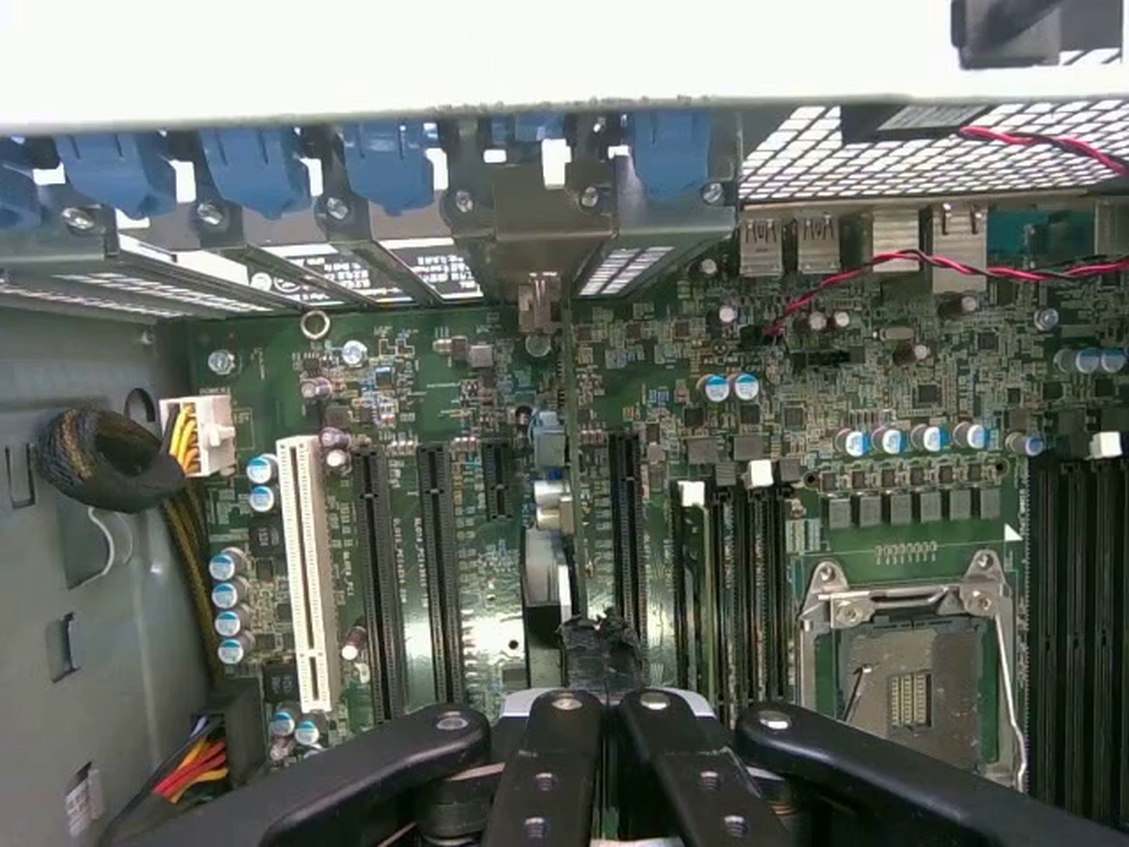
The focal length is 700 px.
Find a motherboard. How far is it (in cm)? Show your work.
Position in the image: (464, 494)
Endpoints: (206, 480), (1030, 504)
Size in the image = sqrt((1030 - 206)**2 + (504 - 480)**2) = 824 px
True size ~ 27.5 cm
Distance = focal length * true size / size in the image = 700 * 27.5 / 824 = 23.4 cm
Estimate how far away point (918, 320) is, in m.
0.23
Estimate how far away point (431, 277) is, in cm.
17.1
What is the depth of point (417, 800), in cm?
9.3
